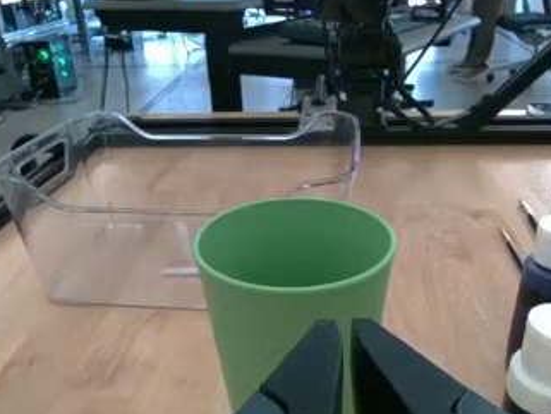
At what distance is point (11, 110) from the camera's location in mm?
4314

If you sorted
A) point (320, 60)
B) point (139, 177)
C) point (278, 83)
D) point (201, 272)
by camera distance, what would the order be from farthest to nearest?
1. point (278, 83)
2. point (320, 60)
3. point (139, 177)
4. point (201, 272)

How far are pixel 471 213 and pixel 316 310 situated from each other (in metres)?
0.380

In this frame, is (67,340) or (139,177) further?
(139,177)

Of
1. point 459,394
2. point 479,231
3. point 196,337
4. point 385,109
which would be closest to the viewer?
point 459,394

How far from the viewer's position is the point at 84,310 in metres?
0.415

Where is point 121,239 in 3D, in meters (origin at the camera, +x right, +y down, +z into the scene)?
(-0.109, 0.023, 0.393)

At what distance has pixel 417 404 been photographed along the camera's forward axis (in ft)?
0.224

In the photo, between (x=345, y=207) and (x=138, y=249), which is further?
(x=138, y=249)

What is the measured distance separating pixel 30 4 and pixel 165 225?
4.940 m

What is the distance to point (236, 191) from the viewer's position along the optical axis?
0.613 meters

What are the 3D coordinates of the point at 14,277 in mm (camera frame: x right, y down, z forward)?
(-218, 59, 464)

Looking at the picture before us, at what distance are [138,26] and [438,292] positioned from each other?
106.8 centimetres

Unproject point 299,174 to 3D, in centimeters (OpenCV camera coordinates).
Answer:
(2.8, -3.7, 65.5)

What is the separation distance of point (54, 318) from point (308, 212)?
0.234 meters

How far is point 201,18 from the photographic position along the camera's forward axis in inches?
47.14

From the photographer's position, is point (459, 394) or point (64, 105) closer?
point (459, 394)

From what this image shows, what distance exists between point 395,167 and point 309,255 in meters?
0.412

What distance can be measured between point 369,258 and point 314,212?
1.52 inches

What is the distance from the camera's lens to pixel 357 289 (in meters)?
0.210

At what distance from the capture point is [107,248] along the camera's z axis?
0.397 metres

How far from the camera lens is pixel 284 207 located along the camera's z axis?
275mm

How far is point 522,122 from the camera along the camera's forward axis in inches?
29.70
